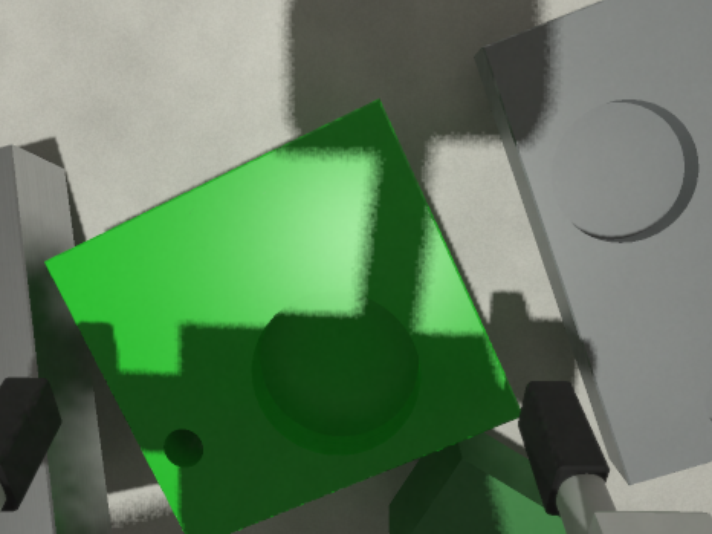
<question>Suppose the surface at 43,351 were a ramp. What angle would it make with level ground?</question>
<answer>89 deg</answer>
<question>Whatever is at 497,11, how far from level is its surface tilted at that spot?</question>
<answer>0 deg</answer>
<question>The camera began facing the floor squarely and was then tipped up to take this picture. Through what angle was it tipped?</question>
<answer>10 deg</answer>
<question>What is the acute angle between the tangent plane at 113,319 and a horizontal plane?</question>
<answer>0 deg</answer>
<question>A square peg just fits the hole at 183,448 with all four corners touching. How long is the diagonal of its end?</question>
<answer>0.01 meters</answer>
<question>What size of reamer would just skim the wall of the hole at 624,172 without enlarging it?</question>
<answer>0.04 meters</answer>
